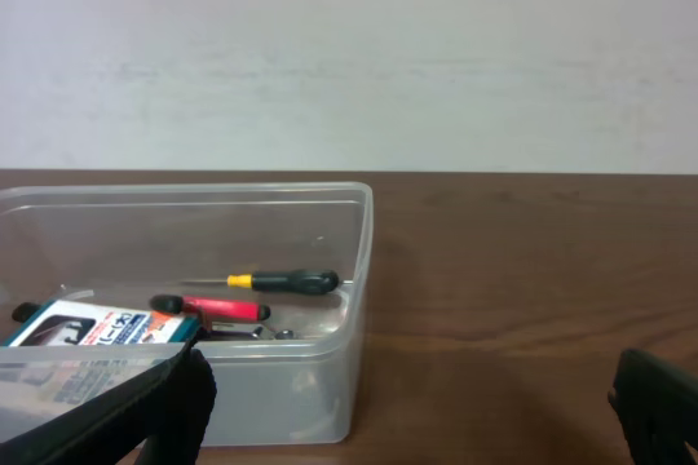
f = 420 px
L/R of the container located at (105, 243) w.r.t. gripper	left
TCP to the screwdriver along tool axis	24.5 centimetres
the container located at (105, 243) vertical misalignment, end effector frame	down 8.9 centimetres
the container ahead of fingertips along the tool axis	25.1 centimetres
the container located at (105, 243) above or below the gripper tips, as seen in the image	above
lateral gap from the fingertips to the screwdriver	left 9.8 centimetres
